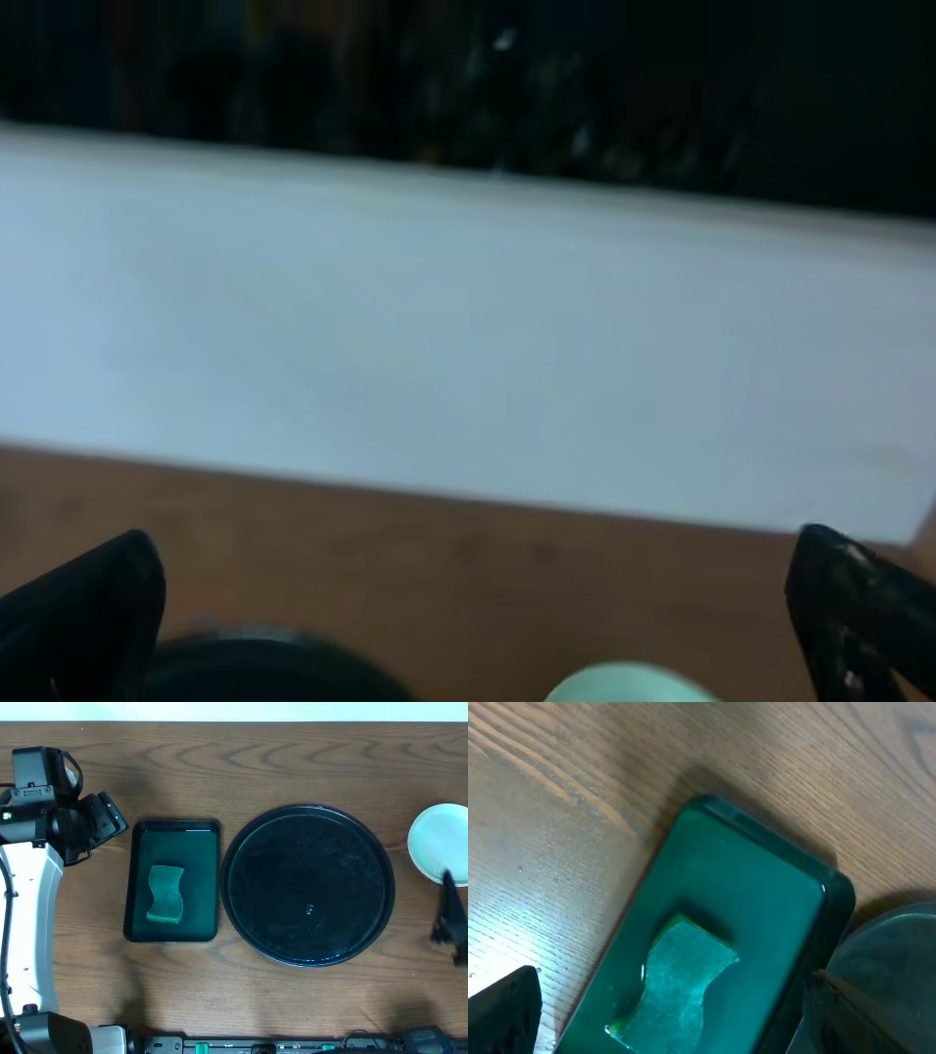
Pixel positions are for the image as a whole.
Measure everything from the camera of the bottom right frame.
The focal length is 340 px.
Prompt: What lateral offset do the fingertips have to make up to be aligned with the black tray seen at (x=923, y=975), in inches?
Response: It's 11.1 in right.

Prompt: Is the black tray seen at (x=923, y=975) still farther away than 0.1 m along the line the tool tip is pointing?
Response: Yes.

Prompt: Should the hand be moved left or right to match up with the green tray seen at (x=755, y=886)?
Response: Hmm, right.

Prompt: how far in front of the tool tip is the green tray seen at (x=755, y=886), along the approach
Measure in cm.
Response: Roughly 21.5 cm ahead of the tips.

